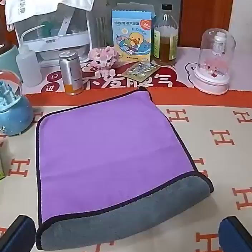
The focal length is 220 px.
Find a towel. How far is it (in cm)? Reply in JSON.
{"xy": [108, 160], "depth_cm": 41.7}
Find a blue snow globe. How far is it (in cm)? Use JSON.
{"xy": [8, 103], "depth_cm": 43.2}
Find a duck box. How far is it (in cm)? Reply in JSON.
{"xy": [132, 34], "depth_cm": 60.2}
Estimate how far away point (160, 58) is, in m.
0.634
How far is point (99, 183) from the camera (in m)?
0.387
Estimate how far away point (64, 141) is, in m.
0.452
